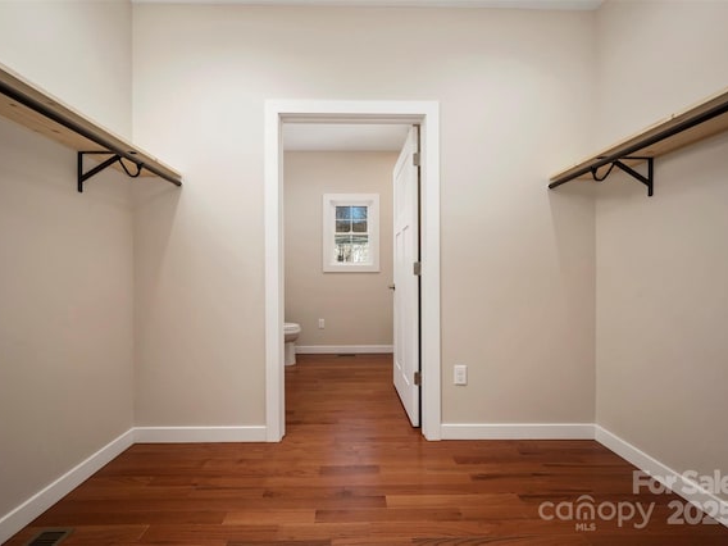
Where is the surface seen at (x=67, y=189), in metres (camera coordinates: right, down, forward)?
(-1.27, -0.36, 1.55)

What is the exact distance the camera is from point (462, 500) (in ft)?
5.06

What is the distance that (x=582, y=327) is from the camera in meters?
2.14

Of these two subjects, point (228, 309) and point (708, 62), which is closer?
point (708, 62)

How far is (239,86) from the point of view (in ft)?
6.80

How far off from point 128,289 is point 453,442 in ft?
6.49

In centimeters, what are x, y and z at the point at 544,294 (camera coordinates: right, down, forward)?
(102, 12, 214)

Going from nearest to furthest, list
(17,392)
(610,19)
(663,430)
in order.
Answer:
(17,392) < (663,430) < (610,19)

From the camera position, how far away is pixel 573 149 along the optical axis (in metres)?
2.15

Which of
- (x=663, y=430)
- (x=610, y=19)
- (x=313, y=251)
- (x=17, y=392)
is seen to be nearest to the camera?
(x=17, y=392)

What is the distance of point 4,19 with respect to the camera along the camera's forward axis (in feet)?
4.24

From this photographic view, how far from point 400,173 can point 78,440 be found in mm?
2446

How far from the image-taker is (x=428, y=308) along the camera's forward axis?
213 cm

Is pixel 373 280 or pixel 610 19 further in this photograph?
pixel 373 280

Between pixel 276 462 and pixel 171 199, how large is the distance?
1.52 m

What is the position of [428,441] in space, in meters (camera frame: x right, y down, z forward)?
(0.36, 0.95, 2.09)

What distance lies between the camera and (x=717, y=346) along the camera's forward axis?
146 cm

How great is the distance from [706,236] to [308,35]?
84.0 inches

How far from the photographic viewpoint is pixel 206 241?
2065 mm

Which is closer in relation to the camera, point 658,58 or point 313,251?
point 658,58

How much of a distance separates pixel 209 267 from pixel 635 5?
101 inches

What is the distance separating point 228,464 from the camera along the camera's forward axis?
5.99 ft

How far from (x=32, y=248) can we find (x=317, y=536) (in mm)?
1506
